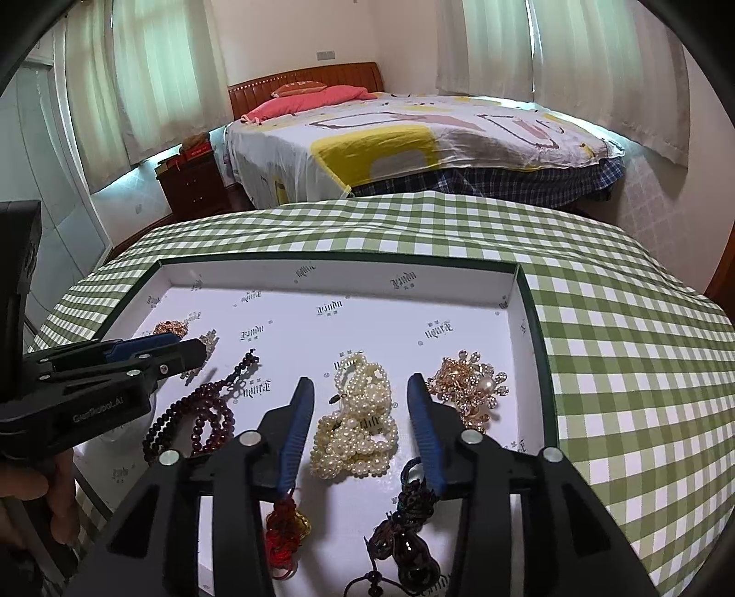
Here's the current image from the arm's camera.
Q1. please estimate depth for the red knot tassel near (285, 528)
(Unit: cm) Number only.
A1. 9.2

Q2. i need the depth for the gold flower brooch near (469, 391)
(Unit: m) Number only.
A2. 0.128

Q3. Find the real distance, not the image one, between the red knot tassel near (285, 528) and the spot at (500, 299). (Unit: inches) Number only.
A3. 7.2

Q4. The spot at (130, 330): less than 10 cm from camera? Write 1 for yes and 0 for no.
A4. 0

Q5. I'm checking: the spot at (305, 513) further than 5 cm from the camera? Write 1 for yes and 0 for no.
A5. 1

